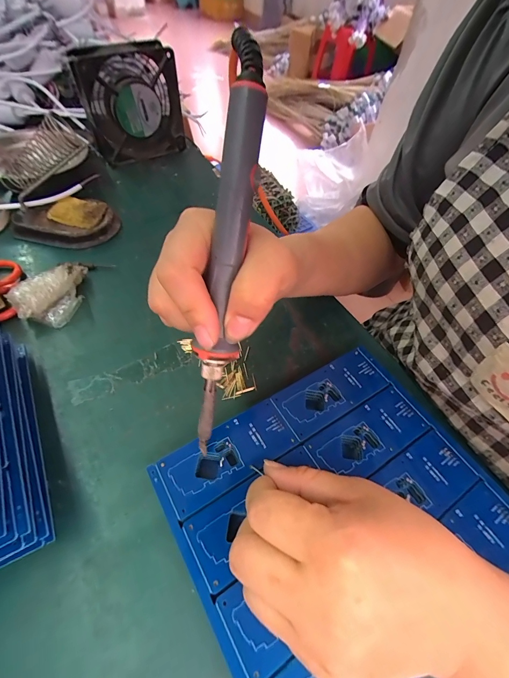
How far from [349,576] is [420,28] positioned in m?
1.676

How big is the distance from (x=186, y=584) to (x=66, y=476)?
0.103m

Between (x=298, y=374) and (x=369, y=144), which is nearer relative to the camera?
(x=298, y=374)

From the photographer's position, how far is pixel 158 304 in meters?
0.167

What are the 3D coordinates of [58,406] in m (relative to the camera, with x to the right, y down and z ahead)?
(-0.150, 0.052, 0.239)

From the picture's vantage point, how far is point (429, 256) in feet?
0.650

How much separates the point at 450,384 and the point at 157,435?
204 mm

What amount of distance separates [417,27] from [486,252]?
152.4cm

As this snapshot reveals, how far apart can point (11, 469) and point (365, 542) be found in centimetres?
19.0

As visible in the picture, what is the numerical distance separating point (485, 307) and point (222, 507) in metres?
0.186

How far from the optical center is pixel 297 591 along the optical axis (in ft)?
0.410

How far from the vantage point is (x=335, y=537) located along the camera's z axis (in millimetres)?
126

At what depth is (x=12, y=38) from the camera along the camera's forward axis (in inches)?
16.92

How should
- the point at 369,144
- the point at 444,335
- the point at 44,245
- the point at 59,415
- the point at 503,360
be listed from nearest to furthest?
1. the point at 503,360
2. the point at 444,335
3. the point at 59,415
4. the point at 44,245
5. the point at 369,144

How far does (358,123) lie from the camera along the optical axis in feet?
7.086

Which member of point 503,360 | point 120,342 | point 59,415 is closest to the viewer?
point 503,360

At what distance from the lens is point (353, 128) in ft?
7.230

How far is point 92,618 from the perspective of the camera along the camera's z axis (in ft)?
0.551

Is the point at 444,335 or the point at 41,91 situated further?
the point at 41,91

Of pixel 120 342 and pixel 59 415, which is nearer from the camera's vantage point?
pixel 59 415

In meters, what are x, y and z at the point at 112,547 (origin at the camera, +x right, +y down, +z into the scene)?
(-0.085, 0.125, 0.186)

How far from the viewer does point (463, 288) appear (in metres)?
0.175

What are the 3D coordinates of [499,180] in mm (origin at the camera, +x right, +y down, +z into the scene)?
(134, -86, 170)
